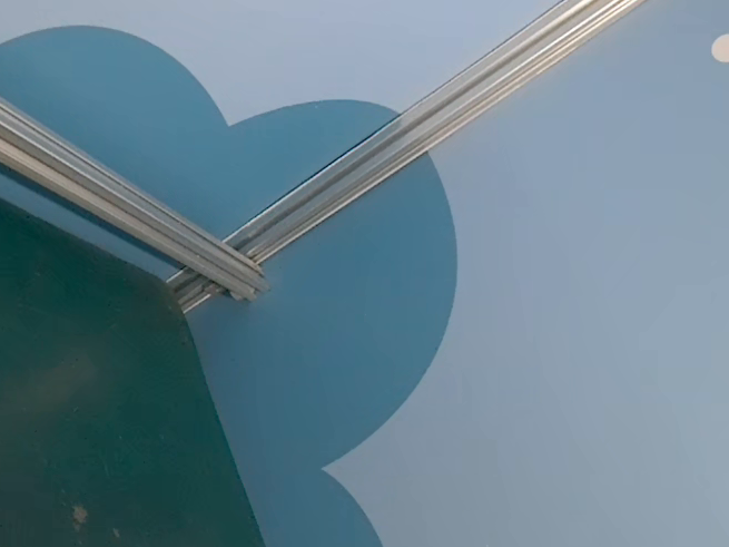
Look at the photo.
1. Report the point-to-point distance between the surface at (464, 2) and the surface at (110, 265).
0.402 m.
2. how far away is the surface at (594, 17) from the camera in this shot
0.807 m.
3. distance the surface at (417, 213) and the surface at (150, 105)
0.320 m.
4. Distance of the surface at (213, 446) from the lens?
0.741 m.
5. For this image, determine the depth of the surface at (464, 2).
0.736 m.
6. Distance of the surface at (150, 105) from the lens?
0.636 m.
